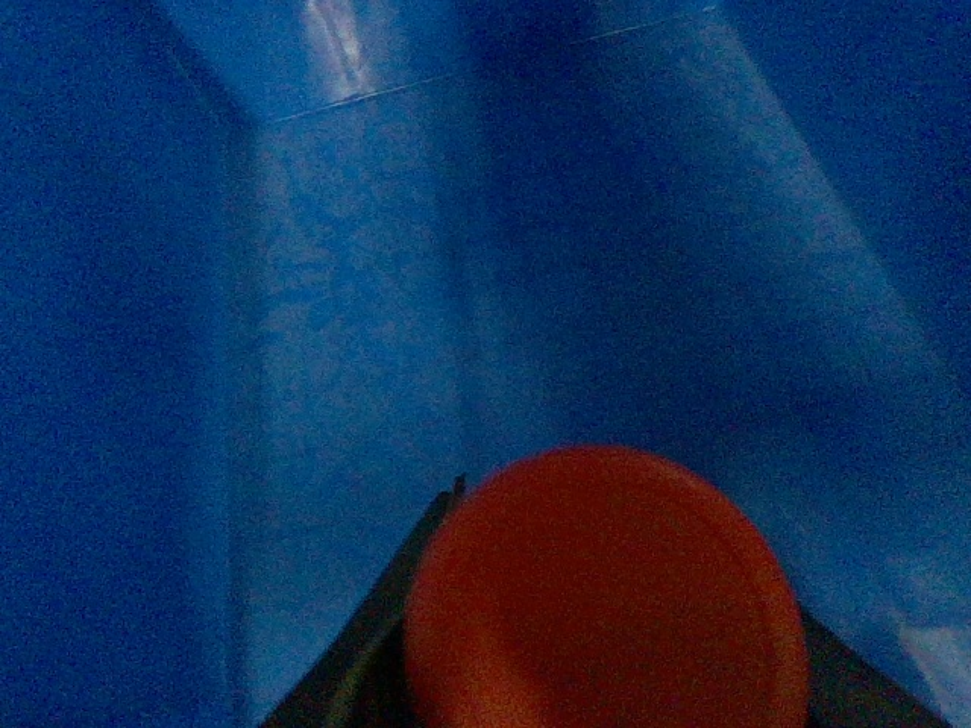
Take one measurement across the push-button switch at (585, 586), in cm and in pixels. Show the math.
True size ~ 3.9 cm
Endpoints: (413, 586), (789, 586)
Size in pixels = 789 - 413 = 376 px
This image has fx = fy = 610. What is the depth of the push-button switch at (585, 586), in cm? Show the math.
Depth = focal length * true size / size in pixels = 610 * 3.9 / 376 = 6.3 cm
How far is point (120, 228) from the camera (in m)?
0.253
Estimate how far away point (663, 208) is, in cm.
31.9
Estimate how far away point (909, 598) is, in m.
0.226
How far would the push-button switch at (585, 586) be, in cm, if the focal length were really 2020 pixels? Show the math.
Depth = focal length * true size / size in pixels = 2020 * 3.9 / 376 = 21.0 cm
